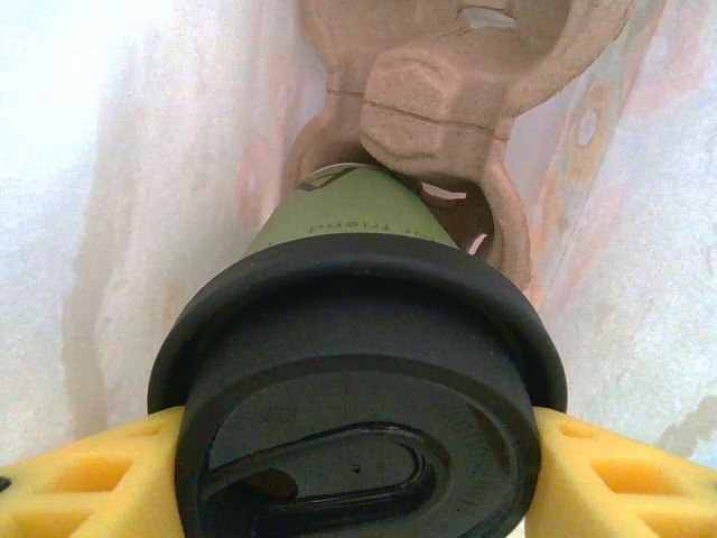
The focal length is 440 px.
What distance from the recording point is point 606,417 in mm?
253

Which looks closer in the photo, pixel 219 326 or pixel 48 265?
pixel 219 326

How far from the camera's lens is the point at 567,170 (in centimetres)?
19.2

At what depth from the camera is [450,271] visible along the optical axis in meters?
0.072

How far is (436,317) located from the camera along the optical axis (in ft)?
0.234

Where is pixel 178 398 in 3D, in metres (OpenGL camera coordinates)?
(-0.035, -0.026, -0.089)

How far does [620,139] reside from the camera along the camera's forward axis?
0.607ft

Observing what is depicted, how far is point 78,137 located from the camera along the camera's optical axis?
0.204m

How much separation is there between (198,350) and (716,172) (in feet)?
0.721

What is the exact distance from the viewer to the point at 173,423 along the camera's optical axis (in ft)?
0.272

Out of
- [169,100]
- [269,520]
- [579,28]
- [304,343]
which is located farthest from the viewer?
[169,100]

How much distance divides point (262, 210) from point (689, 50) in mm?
187

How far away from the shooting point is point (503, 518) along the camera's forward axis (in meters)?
0.083

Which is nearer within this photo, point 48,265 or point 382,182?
point 382,182

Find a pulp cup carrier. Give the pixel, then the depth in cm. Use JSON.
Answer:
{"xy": [448, 91], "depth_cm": 12.8}

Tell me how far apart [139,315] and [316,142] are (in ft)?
0.492

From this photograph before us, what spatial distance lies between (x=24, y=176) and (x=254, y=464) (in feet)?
0.696

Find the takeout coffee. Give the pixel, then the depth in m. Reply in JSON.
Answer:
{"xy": [356, 370], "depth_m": 0.064}

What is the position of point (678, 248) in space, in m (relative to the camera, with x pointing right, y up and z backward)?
(0.152, 0.010, -0.204)
